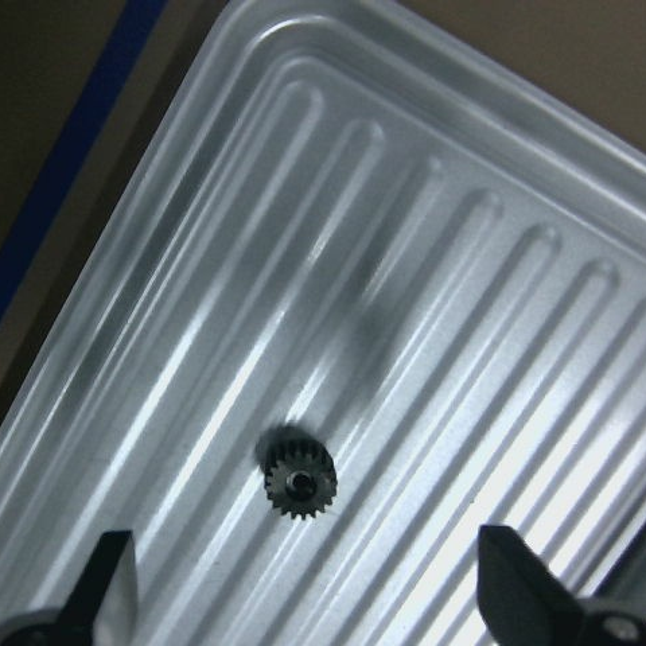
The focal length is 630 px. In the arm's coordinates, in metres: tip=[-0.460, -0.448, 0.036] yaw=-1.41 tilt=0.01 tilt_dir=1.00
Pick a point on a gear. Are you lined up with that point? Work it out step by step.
Gear: at (300, 483)
Where the gripper would land: (297, 504)
Gap right in the picture: about 0.002 m
Gap up in the picture: about 0.005 m
Picture right, in the arm's axes = (cos(yaw), sin(yaw)) = (cos(-1.41), sin(-1.41)) = (0.160, -0.987)
Picture up, in the arm's axes = (-sin(yaw), cos(yaw)) = (0.987, 0.160)
Move = gap right * picture right + gap up * picture up = 0.002 * (0.160, -0.987) + 0.005 * (0.987, 0.160) = (0.005, -0.001) m
Target = tip + move = (-0.460, -0.448) + (0.005, -0.001) = (-0.455, -0.449) m
Distance to move = sqrt(0.005^2 + (-0.001)^2) = 0.005 m
Lined up (within 0.02 m)? 0.005 < 0.02, so yes
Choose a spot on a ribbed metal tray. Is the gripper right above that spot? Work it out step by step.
Ribbed metal tray: at (369, 242)
Where the gripper would land: (297, 504)
Gap right in the picture: about 0.024 m
Gap up in the picture: about 0.078 m
Picture right, in the arm's axes = (cos(yaw), sin(yaw)) = (cos(-1.41), sin(-1.41)) = (0.160, -0.987)
Picture up, in the arm's axes = (-sin(yaw), cos(yaw)) = (0.987, 0.160)
Move = gap right * picture right + gap up * picture up = 0.024 * (0.160, -0.987) + 0.078 * (0.987, 0.160) = (0.081, -0.011) m
Target = tip + move = (-0.460, -0.448) + (0.081, -0.011) = (-0.379, -0.459) m
Distance to move = sqrt(0.081^2 + (-0.011)^2) = 0.082 m
Lined up (within 0.02 m)? 0.082 >= 0.02, so no
